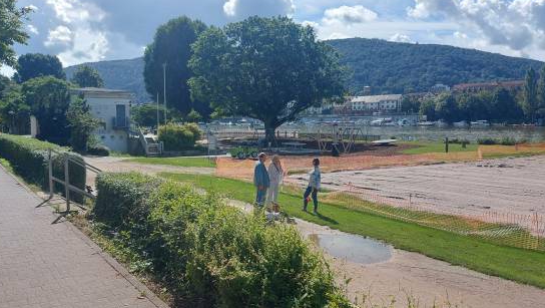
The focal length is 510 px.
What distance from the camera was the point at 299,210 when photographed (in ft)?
45.1

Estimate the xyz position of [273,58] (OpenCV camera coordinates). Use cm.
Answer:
(4, -893, 4826)

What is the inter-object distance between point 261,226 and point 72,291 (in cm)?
235

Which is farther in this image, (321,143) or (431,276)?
(321,143)

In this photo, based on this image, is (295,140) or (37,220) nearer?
(37,220)

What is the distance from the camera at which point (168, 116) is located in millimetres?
71948

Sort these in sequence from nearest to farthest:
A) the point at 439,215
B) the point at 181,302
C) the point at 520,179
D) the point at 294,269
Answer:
the point at 294,269 → the point at 181,302 → the point at 439,215 → the point at 520,179

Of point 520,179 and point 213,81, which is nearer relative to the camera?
point 520,179

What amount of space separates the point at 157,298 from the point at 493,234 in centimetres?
851

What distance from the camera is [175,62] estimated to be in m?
70.2

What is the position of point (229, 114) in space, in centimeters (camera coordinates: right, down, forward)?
(-451, -413, 5415)

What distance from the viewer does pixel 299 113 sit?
2115 inches

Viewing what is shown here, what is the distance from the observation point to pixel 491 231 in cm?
1181

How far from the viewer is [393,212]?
1416 cm

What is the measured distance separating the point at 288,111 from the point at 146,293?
48.4 metres

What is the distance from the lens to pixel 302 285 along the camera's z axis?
437 cm

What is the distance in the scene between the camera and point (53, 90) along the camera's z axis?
39.9 meters

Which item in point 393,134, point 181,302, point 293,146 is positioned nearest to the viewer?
point 181,302

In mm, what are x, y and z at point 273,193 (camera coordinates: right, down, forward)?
(10, 957, 12597)

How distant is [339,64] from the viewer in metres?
53.8

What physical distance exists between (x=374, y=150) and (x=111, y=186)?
3485 centimetres

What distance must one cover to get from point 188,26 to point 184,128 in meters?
32.7

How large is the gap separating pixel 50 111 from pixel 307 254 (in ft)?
121
